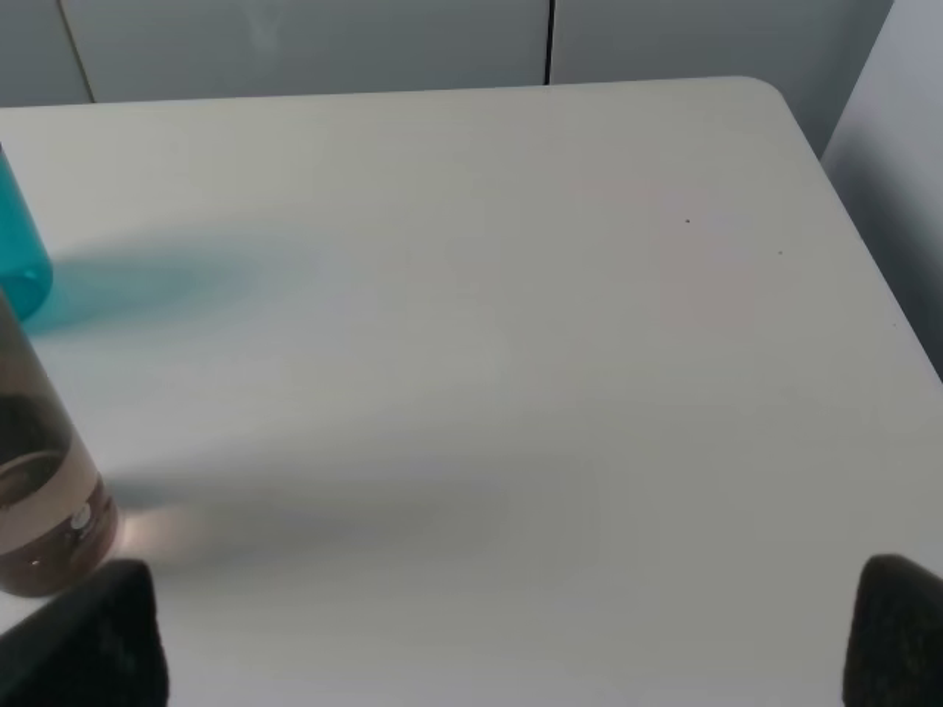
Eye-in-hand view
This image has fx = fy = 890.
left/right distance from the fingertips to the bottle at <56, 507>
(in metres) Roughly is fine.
Maybe 0.16 metres to the left.

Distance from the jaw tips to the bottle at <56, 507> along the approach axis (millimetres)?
About 211 millimetres.

